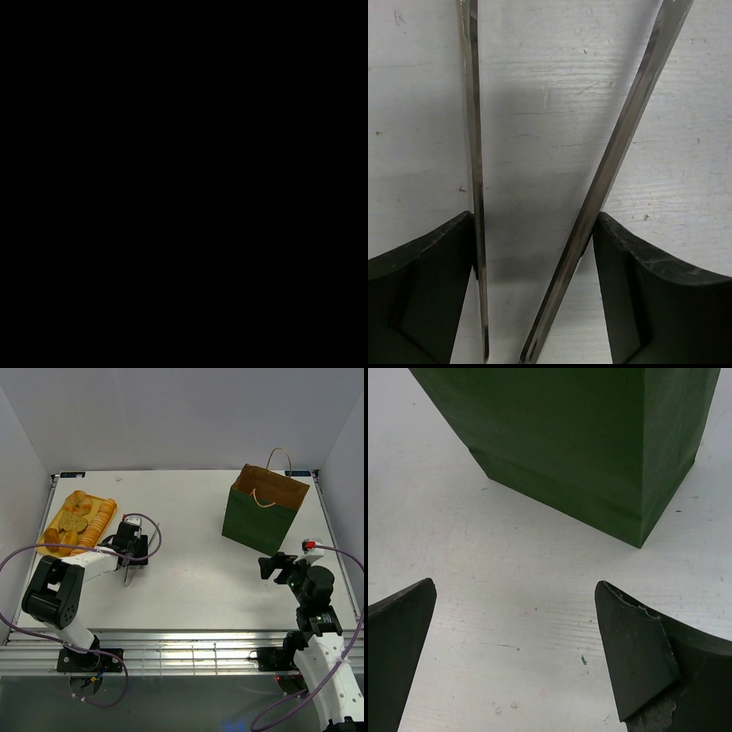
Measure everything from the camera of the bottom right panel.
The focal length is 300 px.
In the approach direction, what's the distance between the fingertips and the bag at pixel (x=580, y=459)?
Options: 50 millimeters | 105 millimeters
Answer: 105 millimeters
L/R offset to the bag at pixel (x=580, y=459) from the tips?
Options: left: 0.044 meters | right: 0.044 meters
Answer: right: 0.044 meters
